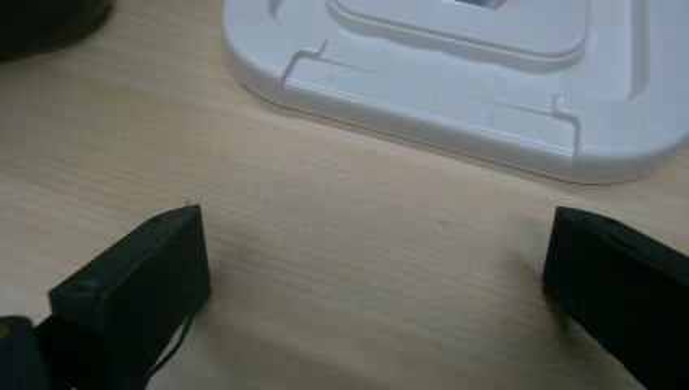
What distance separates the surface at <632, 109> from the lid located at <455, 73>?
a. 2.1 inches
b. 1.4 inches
a
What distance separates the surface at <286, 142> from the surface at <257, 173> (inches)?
0.6 inches.
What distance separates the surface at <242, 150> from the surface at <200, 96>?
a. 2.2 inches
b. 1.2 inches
b
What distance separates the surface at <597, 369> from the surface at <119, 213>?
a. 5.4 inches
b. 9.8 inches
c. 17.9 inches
a
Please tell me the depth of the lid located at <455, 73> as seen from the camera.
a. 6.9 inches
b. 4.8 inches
b
